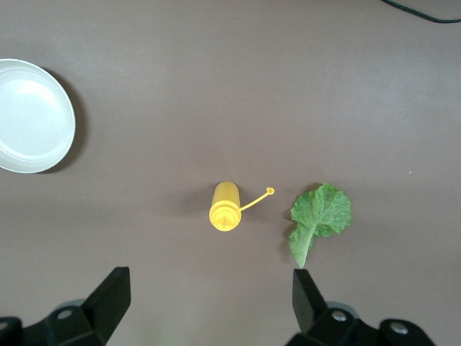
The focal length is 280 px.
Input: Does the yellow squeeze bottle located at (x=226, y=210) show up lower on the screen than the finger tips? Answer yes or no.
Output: No.
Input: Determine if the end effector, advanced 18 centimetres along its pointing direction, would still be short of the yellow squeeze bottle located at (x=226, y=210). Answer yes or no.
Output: Yes.
